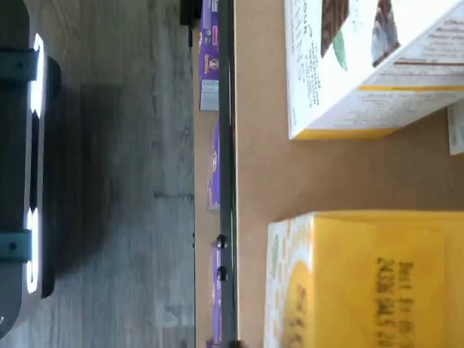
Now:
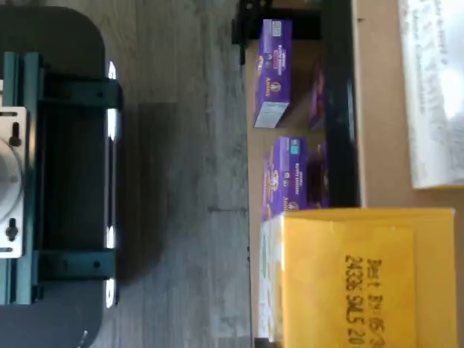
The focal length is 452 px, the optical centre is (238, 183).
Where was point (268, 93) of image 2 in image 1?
[207, 71]
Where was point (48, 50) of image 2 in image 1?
out of view
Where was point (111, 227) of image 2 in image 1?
[35, 209]
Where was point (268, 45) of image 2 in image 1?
[207, 20]
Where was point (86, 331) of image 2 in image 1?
[2, 318]
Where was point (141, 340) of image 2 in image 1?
[81, 330]
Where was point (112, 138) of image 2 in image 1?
[38, 113]
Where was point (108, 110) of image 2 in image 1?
[29, 82]
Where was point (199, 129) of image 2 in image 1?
[146, 112]
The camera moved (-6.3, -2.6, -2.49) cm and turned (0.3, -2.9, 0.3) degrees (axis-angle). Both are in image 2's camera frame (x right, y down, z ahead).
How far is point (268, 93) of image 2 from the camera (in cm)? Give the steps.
In image 1: (207, 71)
Lens distortion: small
Without the rotation = (207, 71) rotated by (-0.3, 2.9, -0.3) degrees = (229, 74)
Disparity in x = 229 − 268 = -39 px
Pixels from centre = 229 − 238 = -9 px
Depth = (focal length × move right − pixels from centre × move ahead) ÷ disparity = (452 × (-6.3) − (-9) × (-2.49)) ÷ (-39) = (-2847.6 − 22.41) ÷ (-39) = -2870.01 ÷ (-39) = 73.6 cm
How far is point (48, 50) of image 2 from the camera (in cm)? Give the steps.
In image 1: out of view, so can't triangulate
Depth by eye ≈ 66.7 cm
